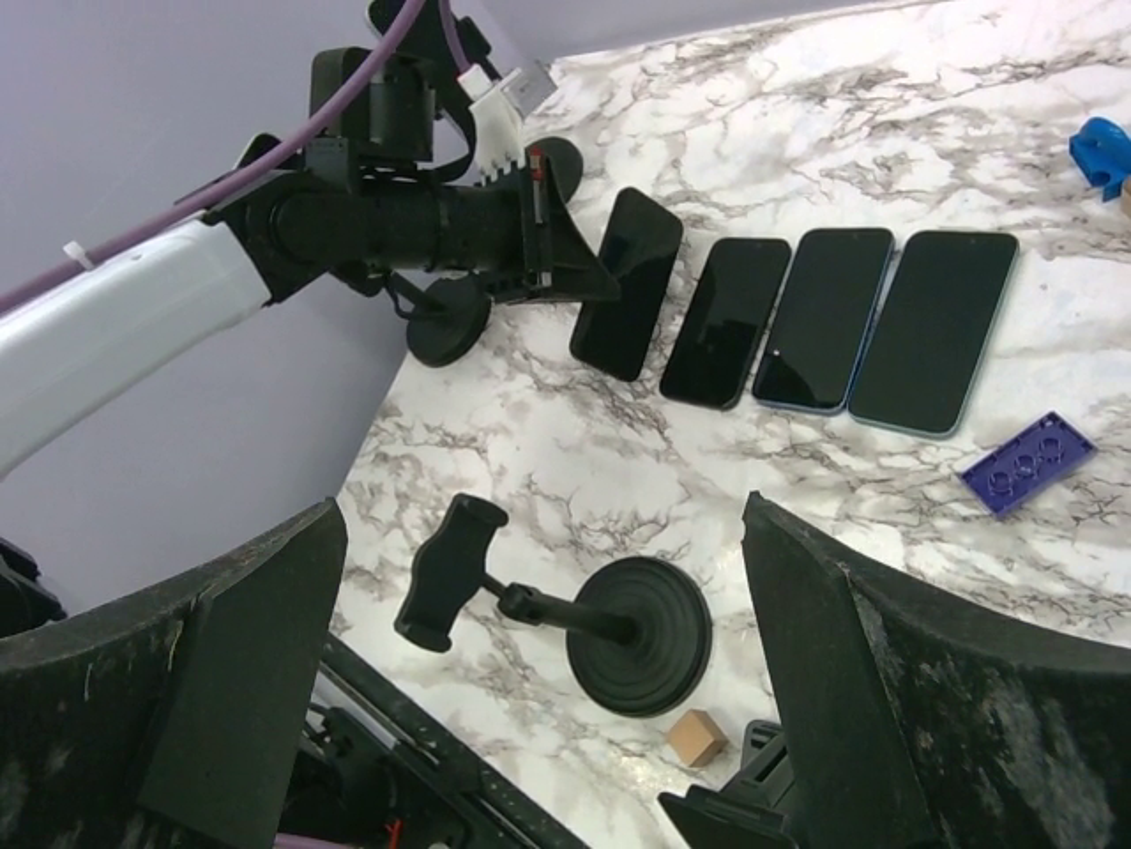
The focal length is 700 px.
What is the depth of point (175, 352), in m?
0.35
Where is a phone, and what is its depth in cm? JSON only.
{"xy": [744, 273], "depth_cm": 56.1}
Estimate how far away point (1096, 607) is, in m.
0.36
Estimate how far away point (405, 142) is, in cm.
41.1
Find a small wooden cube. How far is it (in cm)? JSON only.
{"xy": [697, 738], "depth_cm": 43.1}
